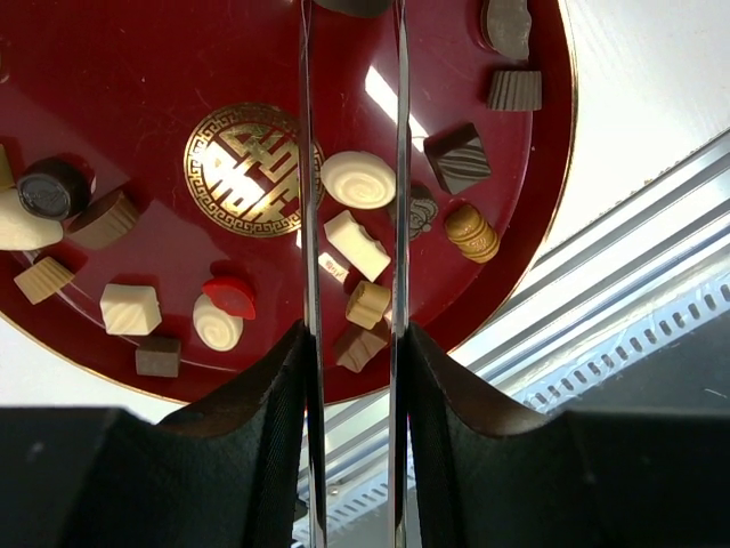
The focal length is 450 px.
<question>How wide must the gripper open to fit around the round gold emblem? Round it.</question>
<answer>5 centimetres.</answer>
<question>I'm wondering how far the round gold emblem seen at (253, 171) is from the plate seen at (138, 69). Round it.</question>
<answer>6 centimetres.</answer>
<question>How far away does the plate sit from the point where this was shot? Round it.</question>
<answer>19 centimetres.</answer>
